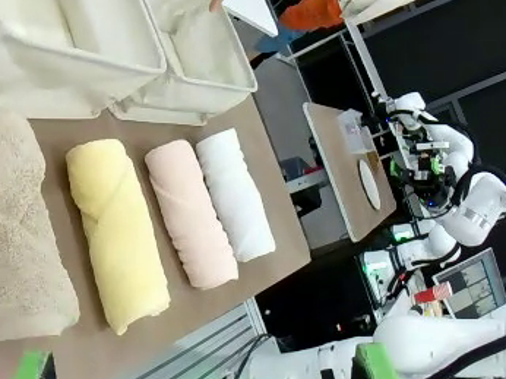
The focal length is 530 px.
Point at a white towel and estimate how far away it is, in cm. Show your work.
Pixel: (236, 198)
Endpoints: (212, 135), (258, 255)
Size in pixels = √((258 - 212)² + (255 - 135)²) = 129 px
Actual size ≈ 21.5 cm
Depth = focal length × actual size / size in pixels = 530 × 21.5 / 129 = 88.3 cm
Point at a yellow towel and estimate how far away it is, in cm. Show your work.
Pixel: (103, 179)
Endpoints: (93, 142), (141, 316)
Size in pixels = √((141 - 93)² + (316 - 142)²) = 180 px
Actual size ≈ 20.3 cm
Depth = focal length × actual size / size in pixels = 530 × 20.3 / 180 = 59.8 cm
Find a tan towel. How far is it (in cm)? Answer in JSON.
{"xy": [21, 286], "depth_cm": 42.3}
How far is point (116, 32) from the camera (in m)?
0.669
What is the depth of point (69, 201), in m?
0.616
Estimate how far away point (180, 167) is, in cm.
75.2
